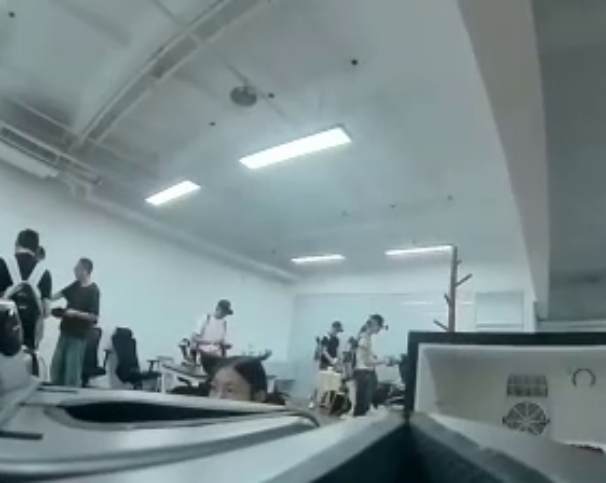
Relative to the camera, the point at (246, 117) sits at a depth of 369 centimetres.
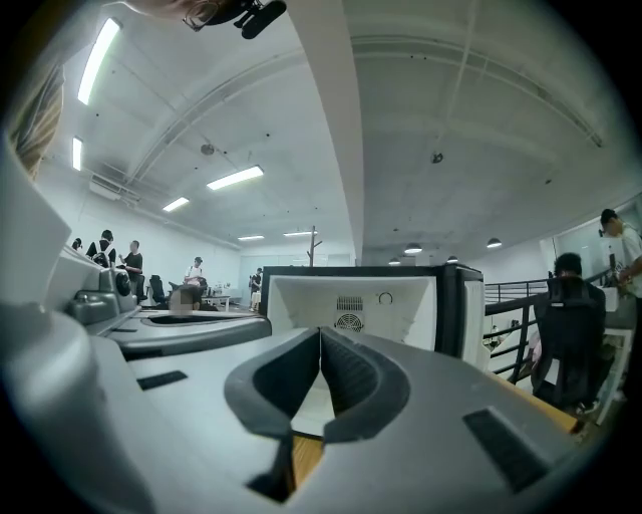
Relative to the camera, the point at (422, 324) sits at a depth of 29 centimetres.
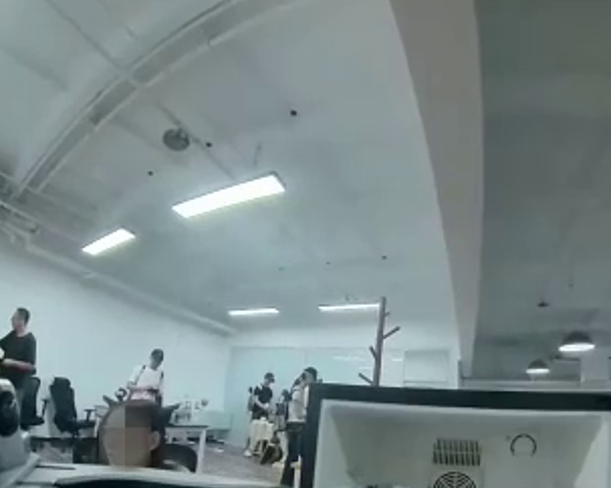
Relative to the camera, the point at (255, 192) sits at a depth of 255 centimetres.
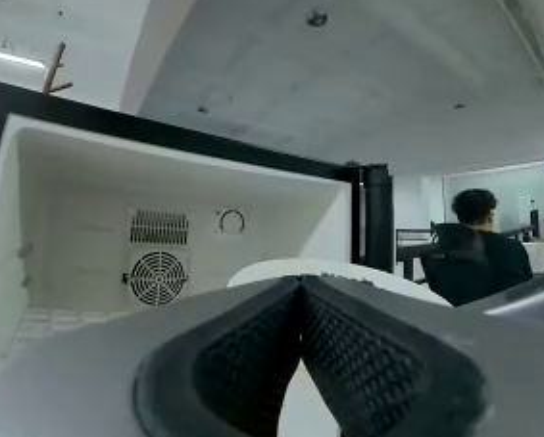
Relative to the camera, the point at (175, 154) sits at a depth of 25 centimetres.
